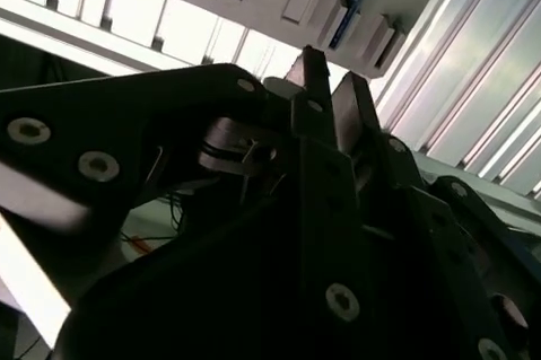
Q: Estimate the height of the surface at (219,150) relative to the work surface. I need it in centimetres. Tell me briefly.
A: It's 22.9 centimeters up.
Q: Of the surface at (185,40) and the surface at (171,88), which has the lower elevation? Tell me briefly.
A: The surface at (185,40) is lower.
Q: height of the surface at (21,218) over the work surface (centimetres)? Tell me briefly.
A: Its height is 26.6 centimeters.
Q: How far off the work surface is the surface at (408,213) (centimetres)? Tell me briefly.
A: It's 24.5 centimeters up.
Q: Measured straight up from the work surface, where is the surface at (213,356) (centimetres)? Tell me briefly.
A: Its height is 28.3 centimeters.
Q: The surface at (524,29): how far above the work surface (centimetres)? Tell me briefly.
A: Its height is 0.0 centimeters.
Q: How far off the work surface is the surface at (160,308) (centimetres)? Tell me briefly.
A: It's 27.8 centimeters up.
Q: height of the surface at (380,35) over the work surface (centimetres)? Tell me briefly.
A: Its height is 1.9 centimeters.
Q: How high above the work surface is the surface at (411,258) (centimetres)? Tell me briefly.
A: Its height is 25.5 centimeters.
